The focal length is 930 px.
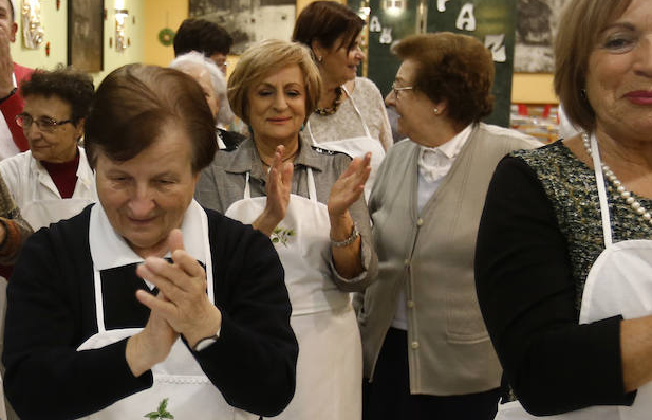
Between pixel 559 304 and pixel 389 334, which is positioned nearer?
pixel 559 304

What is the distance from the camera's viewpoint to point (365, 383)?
2.91 m

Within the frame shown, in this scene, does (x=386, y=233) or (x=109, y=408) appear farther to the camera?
(x=386, y=233)

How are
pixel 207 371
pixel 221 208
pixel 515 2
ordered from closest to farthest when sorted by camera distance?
pixel 207 371 < pixel 221 208 < pixel 515 2

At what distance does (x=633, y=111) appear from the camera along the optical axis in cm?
150

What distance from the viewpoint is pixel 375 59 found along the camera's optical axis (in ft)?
38.2

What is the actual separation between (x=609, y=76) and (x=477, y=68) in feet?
4.31

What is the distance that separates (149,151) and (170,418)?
0.44 meters

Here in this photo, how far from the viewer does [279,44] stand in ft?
8.65

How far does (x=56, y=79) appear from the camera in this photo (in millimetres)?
2730

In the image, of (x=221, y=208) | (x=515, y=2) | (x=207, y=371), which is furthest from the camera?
(x=515, y=2)

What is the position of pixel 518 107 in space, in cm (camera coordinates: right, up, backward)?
(258, 139, -1350)

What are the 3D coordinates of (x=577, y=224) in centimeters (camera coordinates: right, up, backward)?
(37, -2, -149)

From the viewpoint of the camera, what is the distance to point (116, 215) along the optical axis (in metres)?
1.58

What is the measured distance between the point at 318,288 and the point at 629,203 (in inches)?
46.5

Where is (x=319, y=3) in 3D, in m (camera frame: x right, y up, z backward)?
(-0.03, 0.78, -3.64)

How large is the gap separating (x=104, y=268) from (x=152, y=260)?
26 cm

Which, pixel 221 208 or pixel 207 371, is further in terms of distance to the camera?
pixel 221 208

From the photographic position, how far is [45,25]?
10.2 m

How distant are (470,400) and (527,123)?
23.5 ft

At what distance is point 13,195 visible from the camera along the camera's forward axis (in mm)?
2866

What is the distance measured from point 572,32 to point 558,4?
16042mm

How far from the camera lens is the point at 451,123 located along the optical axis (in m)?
2.82
